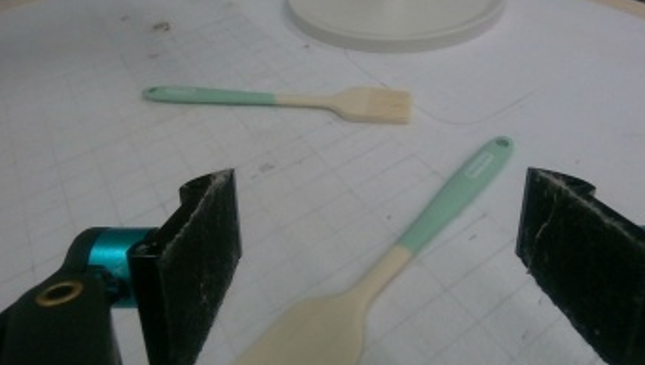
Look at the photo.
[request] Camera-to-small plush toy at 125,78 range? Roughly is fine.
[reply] This photo doesn't show any small plush toy.
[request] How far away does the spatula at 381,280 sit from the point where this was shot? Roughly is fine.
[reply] Roughly 195 mm from the viewpoint.
